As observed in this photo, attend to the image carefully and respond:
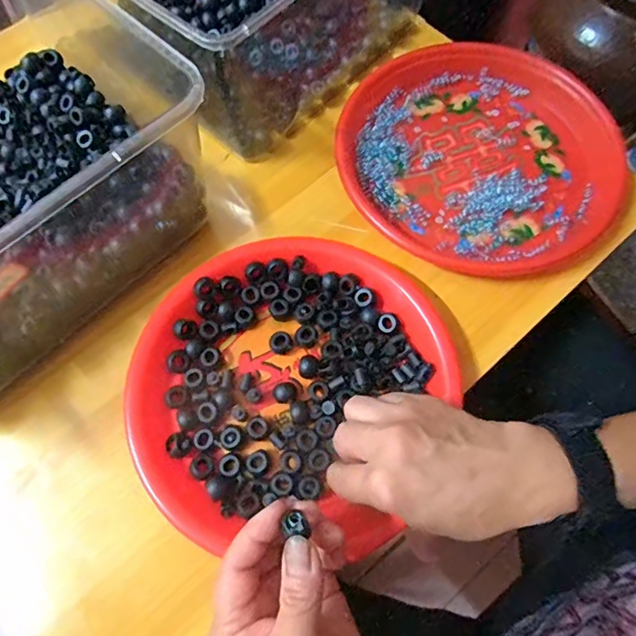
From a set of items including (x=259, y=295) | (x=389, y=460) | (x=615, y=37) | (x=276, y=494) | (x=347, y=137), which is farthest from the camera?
(x=615, y=37)

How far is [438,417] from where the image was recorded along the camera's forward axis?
27.7 cm

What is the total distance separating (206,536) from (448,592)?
579mm

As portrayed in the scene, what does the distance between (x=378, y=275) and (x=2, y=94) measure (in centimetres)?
37.8

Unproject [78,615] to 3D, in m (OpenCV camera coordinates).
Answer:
(-0.156, 0.194, 0.312)

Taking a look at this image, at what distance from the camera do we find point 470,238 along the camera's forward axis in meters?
0.40

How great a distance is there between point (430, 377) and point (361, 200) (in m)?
0.15

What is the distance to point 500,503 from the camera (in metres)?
0.25

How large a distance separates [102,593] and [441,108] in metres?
0.48

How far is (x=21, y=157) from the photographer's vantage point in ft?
1.37

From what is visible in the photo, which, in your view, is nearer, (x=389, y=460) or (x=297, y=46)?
(x=389, y=460)

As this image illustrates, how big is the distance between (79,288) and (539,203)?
37.3 centimetres

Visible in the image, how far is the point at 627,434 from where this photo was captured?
258 millimetres

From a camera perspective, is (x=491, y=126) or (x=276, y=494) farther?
(x=491, y=126)

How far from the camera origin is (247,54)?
17.60 inches

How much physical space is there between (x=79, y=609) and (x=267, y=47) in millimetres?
482

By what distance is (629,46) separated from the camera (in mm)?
775

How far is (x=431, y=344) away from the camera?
1.158 feet

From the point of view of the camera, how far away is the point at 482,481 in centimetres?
25.2

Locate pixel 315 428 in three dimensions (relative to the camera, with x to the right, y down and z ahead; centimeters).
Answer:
(-0.2, 7.7, 33.5)

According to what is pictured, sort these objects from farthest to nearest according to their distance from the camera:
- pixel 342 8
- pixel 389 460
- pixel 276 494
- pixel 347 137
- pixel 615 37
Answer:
pixel 615 37 → pixel 342 8 → pixel 347 137 → pixel 276 494 → pixel 389 460

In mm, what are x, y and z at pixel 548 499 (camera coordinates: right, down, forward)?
(120, 94, 249)

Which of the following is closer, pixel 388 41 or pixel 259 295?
pixel 259 295
